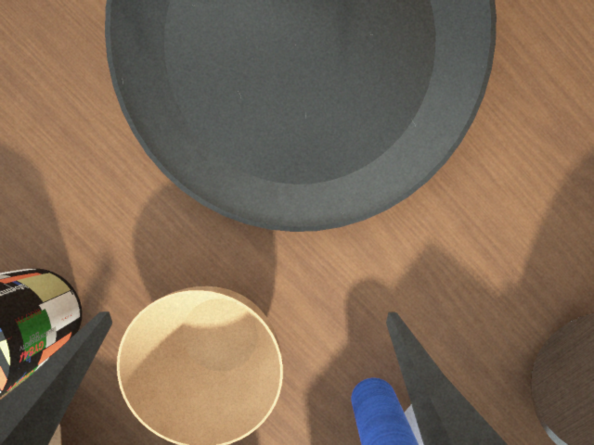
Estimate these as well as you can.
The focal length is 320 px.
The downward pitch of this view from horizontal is 84 degrees.
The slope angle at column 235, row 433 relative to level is 84 degrees.
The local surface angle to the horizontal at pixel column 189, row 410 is 68 degrees.
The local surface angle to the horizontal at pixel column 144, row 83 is 25 degrees.
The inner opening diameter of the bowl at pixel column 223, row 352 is 8.2 centimeters.
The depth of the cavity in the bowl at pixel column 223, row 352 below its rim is 4.0 centimeters.
